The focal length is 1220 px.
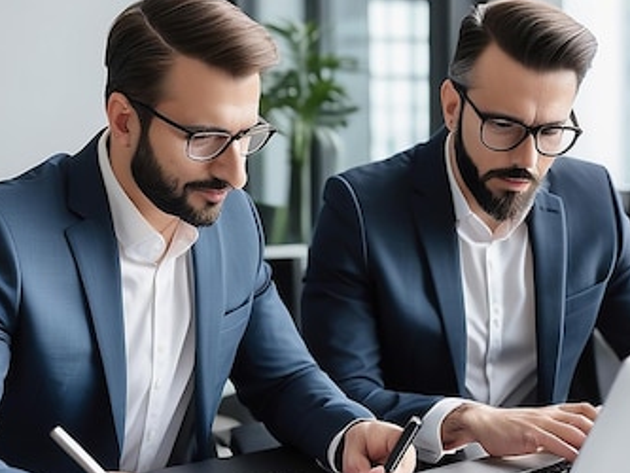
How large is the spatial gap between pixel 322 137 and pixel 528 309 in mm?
3568

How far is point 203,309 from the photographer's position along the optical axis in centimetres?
167

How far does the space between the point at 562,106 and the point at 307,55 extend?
3.72 metres

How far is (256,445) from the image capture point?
1808 millimetres

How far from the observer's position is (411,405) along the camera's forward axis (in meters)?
1.69

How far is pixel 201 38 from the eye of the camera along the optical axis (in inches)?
60.6

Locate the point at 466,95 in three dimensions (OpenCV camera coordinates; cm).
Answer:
(24, -22, 193)

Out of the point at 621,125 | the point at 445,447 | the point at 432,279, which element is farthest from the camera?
the point at 621,125

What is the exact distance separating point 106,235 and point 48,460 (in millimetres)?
306

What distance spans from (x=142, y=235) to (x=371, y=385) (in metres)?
0.45

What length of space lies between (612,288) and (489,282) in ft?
0.92

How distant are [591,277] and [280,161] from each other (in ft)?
12.7

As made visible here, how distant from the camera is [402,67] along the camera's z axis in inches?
210

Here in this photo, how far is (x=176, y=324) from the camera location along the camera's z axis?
5.61ft

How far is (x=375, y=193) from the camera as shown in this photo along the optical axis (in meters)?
2.00

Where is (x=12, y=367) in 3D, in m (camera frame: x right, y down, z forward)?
(-0.38, 0.17, 1.54)

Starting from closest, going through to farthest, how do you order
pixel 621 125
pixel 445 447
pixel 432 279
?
pixel 445 447
pixel 432 279
pixel 621 125

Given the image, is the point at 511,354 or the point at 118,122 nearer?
the point at 118,122

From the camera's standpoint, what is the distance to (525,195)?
1.92m

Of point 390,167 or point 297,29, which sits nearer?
point 390,167

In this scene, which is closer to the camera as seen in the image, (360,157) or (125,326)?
(125,326)

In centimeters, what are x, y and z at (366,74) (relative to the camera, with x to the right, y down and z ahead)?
(23, -73, 550)

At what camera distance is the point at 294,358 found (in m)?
1.75
